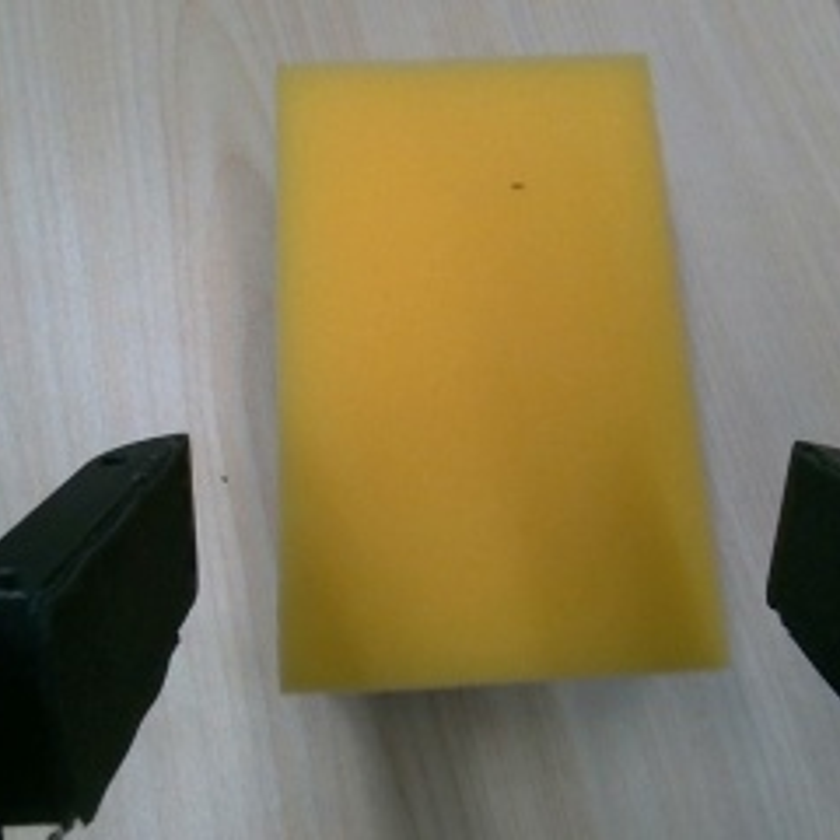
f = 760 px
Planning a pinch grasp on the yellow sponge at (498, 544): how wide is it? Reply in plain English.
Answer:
A grasp on the yellow sponge at (498, 544) requires a jaw opening of about 6.7 centimetres.
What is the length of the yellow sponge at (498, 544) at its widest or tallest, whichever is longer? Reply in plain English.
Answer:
Taking its longest dimension, the yellow sponge at (498, 544) measures about 10.8 centimetres.
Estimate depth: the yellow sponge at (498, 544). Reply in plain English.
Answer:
The camera is separated from the yellow sponge at (498, 544) by 12.1 centimetres.
